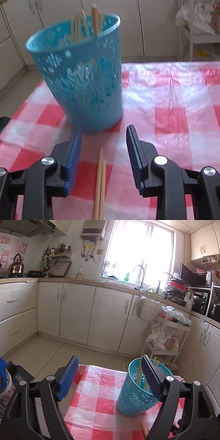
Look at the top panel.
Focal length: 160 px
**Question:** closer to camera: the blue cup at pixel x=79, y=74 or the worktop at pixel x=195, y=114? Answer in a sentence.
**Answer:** The blue cup sits closer.

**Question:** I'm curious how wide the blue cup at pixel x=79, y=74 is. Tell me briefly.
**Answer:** 10.3 cm, roughly.

